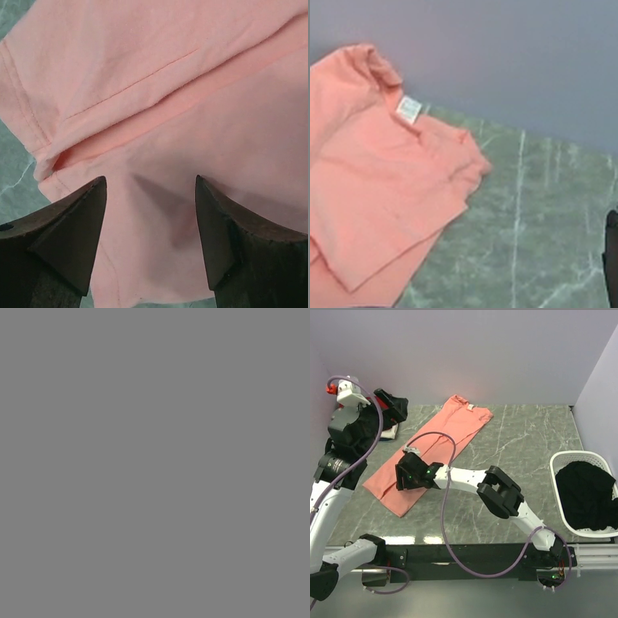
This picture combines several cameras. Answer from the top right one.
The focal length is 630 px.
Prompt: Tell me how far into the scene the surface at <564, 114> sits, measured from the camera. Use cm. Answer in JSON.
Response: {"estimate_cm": 85}

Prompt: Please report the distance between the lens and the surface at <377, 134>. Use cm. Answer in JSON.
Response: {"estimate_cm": 72}

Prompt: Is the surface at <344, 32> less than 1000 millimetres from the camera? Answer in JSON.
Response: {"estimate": true}

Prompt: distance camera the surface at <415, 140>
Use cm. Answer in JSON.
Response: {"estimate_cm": 75}

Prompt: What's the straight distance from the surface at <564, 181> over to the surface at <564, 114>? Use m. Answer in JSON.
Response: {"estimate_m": 0.09}

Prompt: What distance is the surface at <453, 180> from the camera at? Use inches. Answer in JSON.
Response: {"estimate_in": 29}

